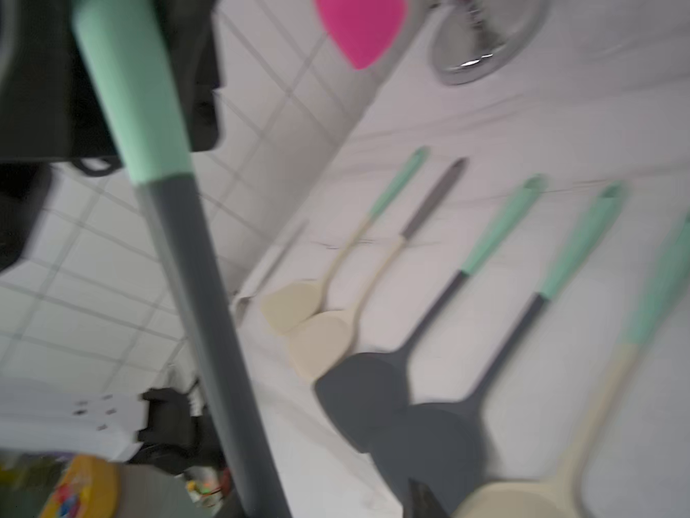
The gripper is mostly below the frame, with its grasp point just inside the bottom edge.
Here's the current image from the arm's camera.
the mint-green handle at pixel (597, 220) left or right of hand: right
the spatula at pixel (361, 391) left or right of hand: right
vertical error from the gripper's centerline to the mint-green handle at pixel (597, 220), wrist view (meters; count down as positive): -0.016
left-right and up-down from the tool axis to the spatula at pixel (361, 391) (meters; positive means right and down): 0.033, 0.160
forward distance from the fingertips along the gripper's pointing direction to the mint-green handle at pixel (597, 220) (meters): 0.241
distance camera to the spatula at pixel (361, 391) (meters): 0.381
